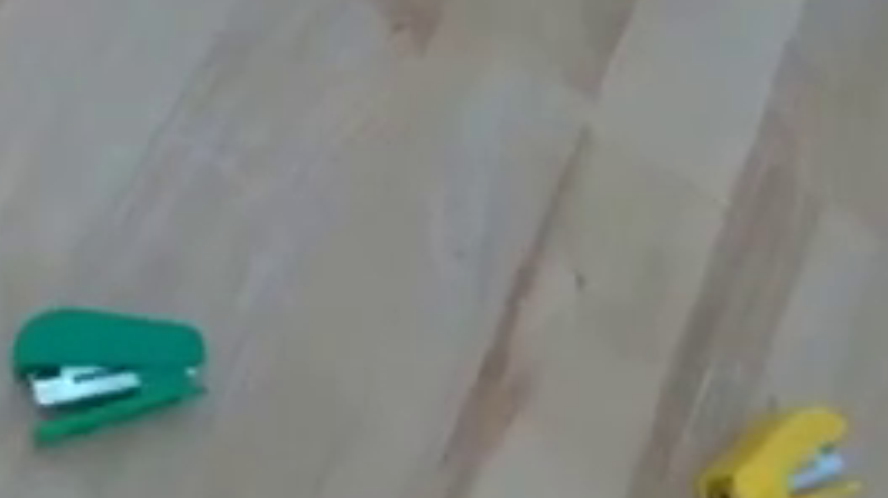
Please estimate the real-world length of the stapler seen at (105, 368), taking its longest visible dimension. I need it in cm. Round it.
4 cm
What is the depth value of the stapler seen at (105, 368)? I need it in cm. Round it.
22 cm
